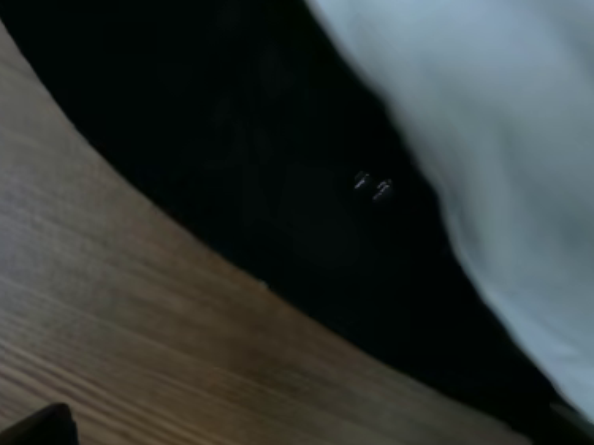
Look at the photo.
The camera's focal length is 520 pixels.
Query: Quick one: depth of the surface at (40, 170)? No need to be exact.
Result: 7 in
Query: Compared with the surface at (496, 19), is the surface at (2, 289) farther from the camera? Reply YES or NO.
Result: YES
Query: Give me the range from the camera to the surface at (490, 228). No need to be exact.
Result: 7 in
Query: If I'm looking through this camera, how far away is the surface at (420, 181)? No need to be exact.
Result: 7 in
